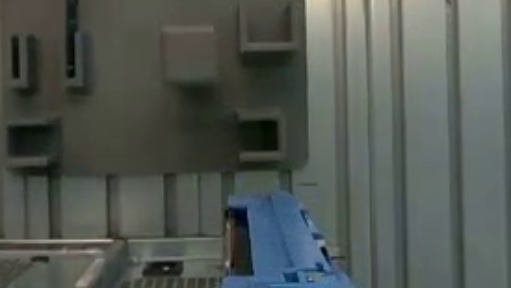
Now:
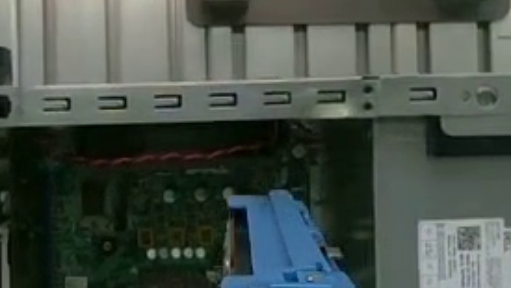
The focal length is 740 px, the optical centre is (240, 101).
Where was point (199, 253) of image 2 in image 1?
out of view
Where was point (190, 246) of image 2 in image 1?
out of view
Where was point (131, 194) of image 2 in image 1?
out of view
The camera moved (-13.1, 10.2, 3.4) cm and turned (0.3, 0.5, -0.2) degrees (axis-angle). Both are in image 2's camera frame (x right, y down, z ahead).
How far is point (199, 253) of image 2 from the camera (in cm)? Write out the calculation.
In image 1: out of view, so can't triangulate
Depth: about 44.4 cm
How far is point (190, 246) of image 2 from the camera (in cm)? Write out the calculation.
In image 1: out of view, so can't triangulate
Depth: about 45.1 cm
